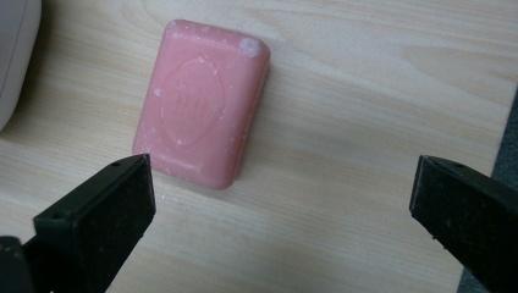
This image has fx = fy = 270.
Could a parallel gripper set to 10 cm close around the pink soap bar? Return a boolean.

True

What's the biggest dimension of the pink soap bar? Use centimetres.

~7.4 cm.

